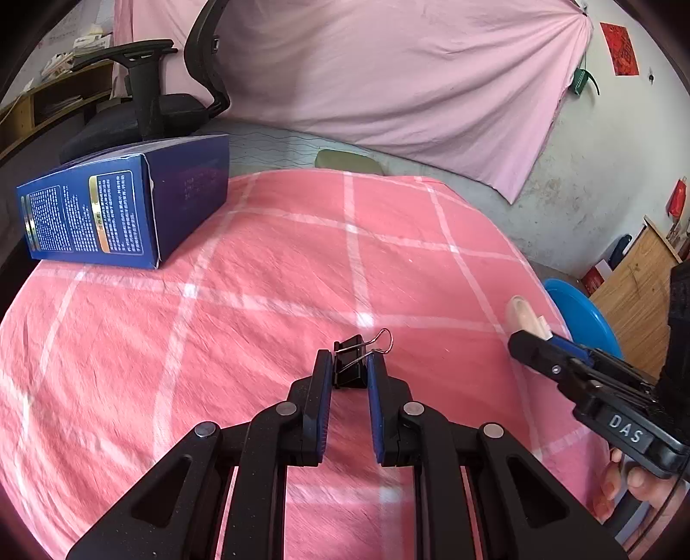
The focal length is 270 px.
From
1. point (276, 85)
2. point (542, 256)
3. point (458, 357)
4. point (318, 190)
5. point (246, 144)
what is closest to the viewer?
point (458, 357)

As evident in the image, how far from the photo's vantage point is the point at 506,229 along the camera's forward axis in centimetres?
120.7

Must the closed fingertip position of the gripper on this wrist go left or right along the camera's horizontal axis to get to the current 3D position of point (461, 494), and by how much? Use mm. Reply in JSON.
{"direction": "right", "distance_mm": 26}

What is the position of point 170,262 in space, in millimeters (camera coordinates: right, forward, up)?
(-113, 144, 18)

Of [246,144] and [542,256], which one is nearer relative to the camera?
[246,144]

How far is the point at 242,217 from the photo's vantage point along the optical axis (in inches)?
7.69

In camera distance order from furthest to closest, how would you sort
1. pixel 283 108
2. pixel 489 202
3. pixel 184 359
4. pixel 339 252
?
1. pixel 489 202
2. pixel 283 108
3. pixel 339 252
4. pixel 184 359

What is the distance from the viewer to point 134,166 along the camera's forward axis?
0.095m

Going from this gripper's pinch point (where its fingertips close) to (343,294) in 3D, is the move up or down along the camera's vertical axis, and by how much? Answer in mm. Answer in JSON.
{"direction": "up", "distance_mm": 32}

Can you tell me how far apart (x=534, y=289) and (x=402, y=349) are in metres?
0.185

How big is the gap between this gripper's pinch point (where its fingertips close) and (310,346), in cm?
1.9

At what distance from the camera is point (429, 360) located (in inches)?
5.55

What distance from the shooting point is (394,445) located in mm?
65

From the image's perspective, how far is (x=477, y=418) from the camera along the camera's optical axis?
0.393 ft

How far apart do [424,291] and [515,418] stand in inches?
4.31

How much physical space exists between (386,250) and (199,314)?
0.148 meters

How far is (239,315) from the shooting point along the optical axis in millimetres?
135

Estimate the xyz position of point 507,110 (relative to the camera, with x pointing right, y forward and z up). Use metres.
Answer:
(0.636, 0.712, 0.709)

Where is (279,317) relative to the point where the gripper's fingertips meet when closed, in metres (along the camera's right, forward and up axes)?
(-0.036, 0.009, 0.020)

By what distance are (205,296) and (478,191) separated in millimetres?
1240

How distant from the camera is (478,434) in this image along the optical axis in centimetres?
6.4

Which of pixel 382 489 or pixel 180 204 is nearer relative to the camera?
pixel 382 489

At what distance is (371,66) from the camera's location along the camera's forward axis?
650mm

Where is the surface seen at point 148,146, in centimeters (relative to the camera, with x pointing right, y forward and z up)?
(-12.3, 11.1, 8.9)

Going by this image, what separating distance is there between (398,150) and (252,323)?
983 mm

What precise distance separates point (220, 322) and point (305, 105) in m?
0.923
